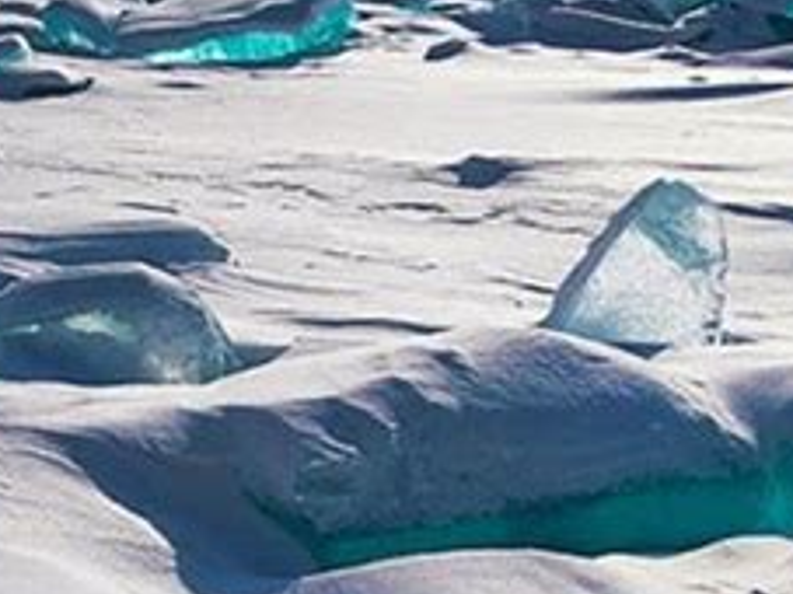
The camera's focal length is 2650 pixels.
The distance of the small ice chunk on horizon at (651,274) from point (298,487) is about 1.5 metres.
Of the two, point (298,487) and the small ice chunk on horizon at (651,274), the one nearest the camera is point (298,487).
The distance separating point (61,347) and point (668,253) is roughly 1.2 metres.
